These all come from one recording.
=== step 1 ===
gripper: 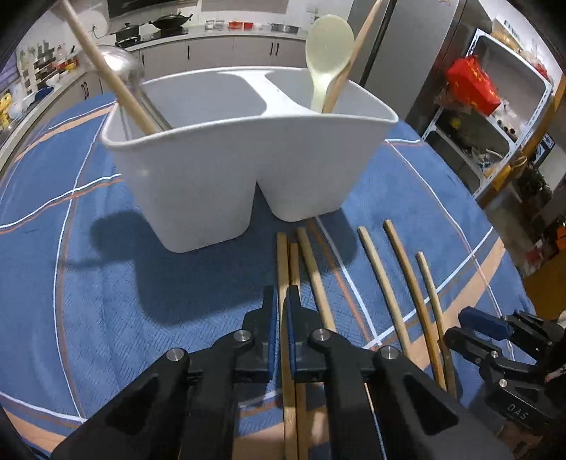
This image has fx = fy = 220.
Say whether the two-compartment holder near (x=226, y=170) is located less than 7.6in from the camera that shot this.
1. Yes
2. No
1. Yes

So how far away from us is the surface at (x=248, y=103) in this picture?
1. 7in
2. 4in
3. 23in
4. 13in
2. 4in

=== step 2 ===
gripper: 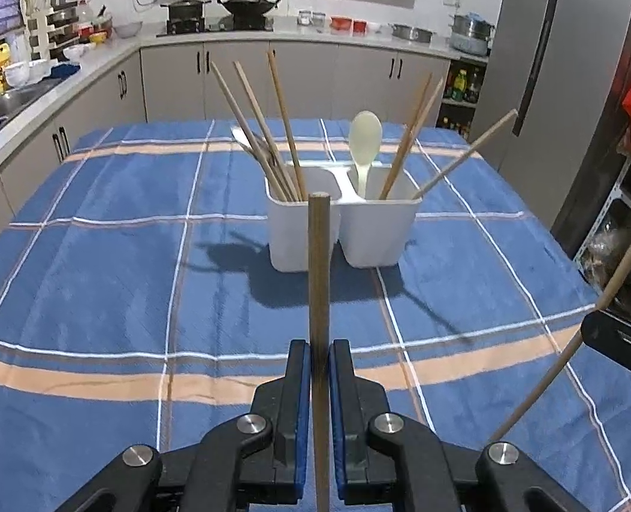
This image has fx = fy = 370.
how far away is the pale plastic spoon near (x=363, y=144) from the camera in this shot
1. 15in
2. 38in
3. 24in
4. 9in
1. 15in

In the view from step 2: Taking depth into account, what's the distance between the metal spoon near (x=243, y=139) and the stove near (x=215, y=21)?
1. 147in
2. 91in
2. 91in

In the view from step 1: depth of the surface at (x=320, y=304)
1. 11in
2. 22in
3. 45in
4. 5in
4. 5in

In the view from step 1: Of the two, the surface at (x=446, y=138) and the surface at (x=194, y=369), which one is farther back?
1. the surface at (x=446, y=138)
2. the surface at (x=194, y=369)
1. the surface at (x=446, y=138)

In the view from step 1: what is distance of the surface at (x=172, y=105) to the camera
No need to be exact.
4in

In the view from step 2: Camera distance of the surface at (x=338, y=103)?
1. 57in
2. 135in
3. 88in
3. 88in

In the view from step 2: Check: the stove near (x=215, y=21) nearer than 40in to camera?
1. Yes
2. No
2. No

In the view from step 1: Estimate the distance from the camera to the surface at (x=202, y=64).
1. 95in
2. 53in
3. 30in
2. 53in

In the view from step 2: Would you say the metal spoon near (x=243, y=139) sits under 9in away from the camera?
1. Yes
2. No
2. No

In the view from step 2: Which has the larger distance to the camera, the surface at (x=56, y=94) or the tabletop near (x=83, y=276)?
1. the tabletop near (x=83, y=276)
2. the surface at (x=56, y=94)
2. the surface at (x=56, y=94)

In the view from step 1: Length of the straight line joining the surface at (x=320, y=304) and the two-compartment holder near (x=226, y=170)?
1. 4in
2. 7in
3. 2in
1. 4in

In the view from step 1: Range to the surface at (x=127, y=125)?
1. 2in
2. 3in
2. 3in

